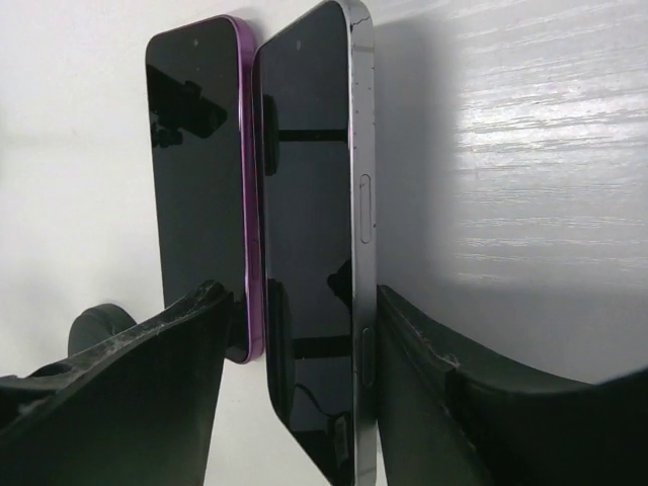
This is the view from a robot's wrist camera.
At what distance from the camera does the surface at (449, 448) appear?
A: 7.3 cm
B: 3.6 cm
A
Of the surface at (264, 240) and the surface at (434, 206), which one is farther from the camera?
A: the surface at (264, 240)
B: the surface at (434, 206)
A
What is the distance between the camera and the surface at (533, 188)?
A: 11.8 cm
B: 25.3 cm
A
